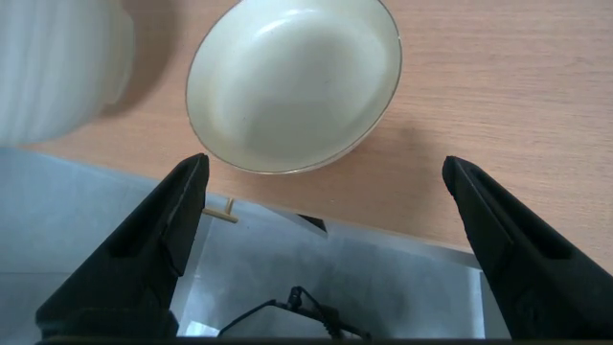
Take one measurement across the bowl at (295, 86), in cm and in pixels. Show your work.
True size ~ 14.0 cm
Edge pixels: (187, 86), (396, 86)
Size in the image = 396 - 187 = 209 px
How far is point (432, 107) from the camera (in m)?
0.206
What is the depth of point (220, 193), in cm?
22.2
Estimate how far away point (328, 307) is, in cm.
91.3
